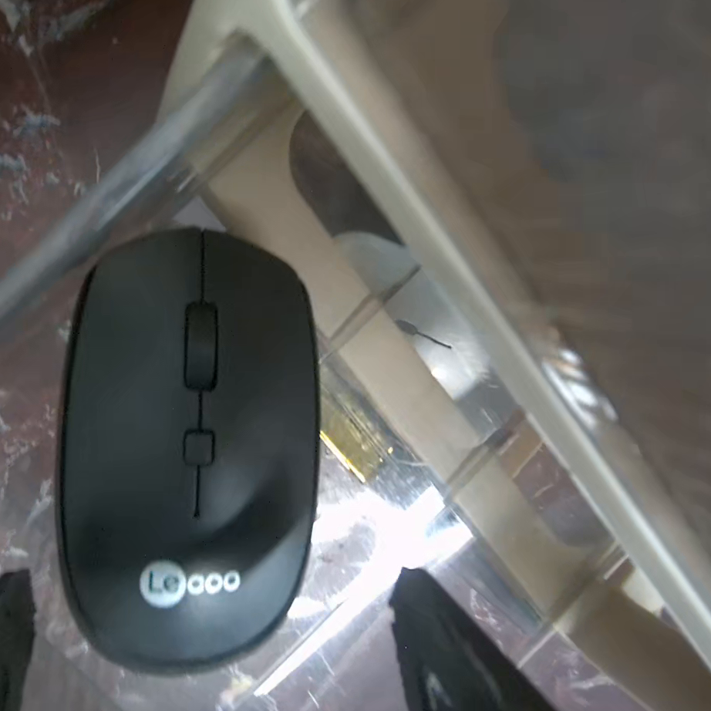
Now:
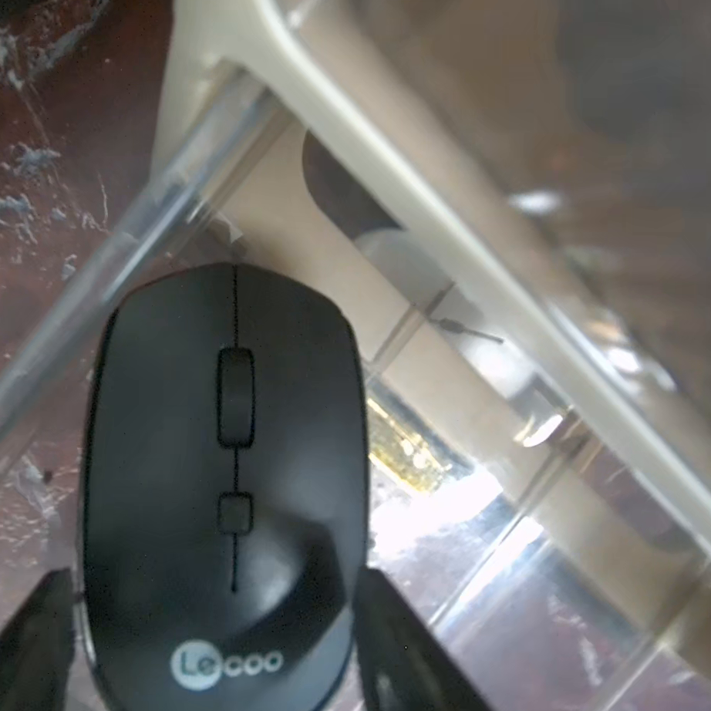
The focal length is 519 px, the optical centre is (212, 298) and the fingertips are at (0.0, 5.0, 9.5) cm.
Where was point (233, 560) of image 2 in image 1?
[196, 489]
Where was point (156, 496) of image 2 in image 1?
[128, 429]
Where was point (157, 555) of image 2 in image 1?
[127, 483]
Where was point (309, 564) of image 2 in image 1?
[265, 496]
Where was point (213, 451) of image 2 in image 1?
[179, 392]
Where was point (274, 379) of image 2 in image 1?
[236, 334]
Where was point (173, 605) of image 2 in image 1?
[141, 529]
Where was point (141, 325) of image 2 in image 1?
[116, 280]
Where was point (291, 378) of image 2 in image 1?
[251, 335]
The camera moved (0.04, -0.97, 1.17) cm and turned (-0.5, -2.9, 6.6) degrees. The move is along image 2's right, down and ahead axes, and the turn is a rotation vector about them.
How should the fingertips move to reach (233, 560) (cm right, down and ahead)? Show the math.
In image 1: (196, 489)
Lens distortion: small
Without the rotation = (196, 489) rotated by (0.5, 2.9, -6.6) degrees = (244, 483)
Parallax in y = 483 − 560 = -77 px
Pixels from centre = 483 − 298 = 185 px
Depth = (focal length × move down − pixels from centre × move ahead) / parallax = (519 × (-0.97) − 185 × 1.17) / (-77) = (-503.43 − 216.45) / (-77) = -719.88 / (-77) = 9.3 cm
Right of the camera ≈ 0.4 cm
Down from the camera ≈ 4.4 cm
From the fingertips = (right, down, depth) − fingertips = (0.4, 4.4, 9.3) − (0.0, 5.0, 9.5) = (0.4, -0.6, -0.2) cm
Would closing now pinch that exact spot? yes
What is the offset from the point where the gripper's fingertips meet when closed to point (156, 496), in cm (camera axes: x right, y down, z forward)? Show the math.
In image 1: (128, 429)
Lens distortion: small
Without the rotation = (128, 429) rotated by (0.5, 2.9, -6.6) degrees = (170, 431)
Parallax in y = 431 − 496 = -65 px
Pixels from centre = 431 − 298 = 133 px
Depth = (focal length × move down − pixels from centre × move ahead) / parallax = (519 × (-0.97) − 133 × 1.17) / (-65) = (-503.43 − 155.61) / (-65) = -659.04 / (-65) = 10.1 cm
Right of the camera ≈ -1.1 cm
Down from the camera ≈ 3.6 cm
From the fingertips = (right, down, depth) − fingertips = (-1.1, 3.6, 10.1) − (0.0, 5.0, 9.5) = (-1.1, -1.4, 0.6) cm
Would closing now pinch that exact spot? maybe
